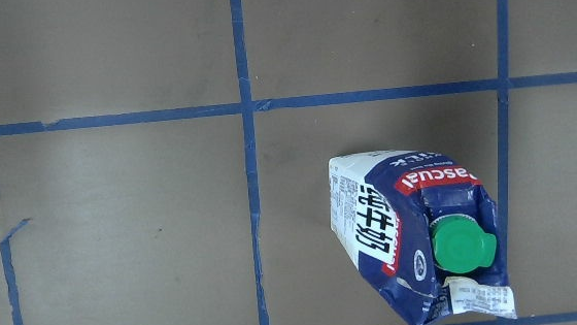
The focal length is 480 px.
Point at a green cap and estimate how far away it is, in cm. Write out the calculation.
Location: (464, 247)
Edge pixels: (432, 247), (496, 240)
Apparent span = sqrt((496 - 432)**2 + (247 - 240)**2) = 64 px
Real span ~ 3.5 cm
Distance from the camera = focal length * real span / apparent span = 480 * 3.5 / 64 = 26.2 cm
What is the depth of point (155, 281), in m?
0.470
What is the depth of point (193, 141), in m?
0.447
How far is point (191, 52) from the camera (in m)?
0.433
